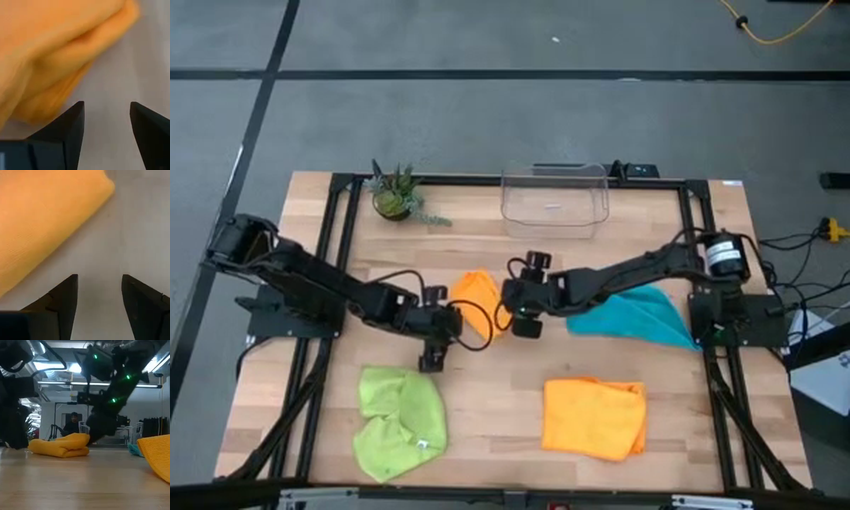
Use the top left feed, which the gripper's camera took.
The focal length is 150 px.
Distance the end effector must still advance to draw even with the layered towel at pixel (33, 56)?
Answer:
0.013 m
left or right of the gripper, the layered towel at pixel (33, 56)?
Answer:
left
